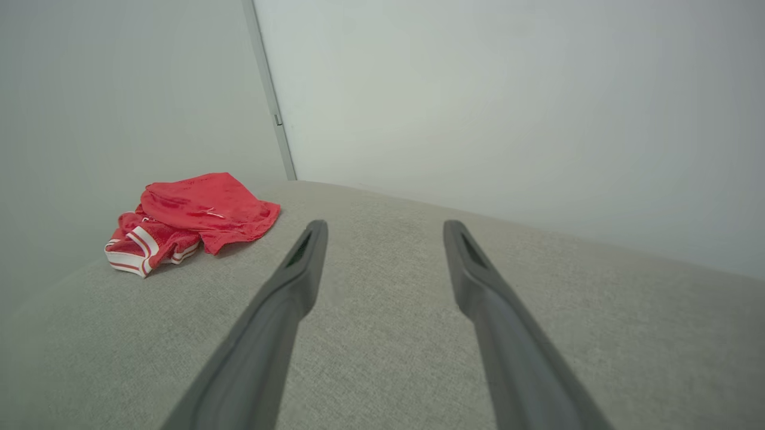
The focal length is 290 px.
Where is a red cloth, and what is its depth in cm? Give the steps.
Position in the image: (203, 206)
Edges: (107, 243), (254, 196)
Size in the image = sqrt((254 - 107)**2 + (243 - 196)**2) = 154 px
Actual size ~ 23.1 cm
Depth = focal length * actual size / size in the image = 290 * 23.1 / 154 = 43.5 cm
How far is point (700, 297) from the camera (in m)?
0.252
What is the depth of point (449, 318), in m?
0.254
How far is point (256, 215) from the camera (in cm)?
44.3
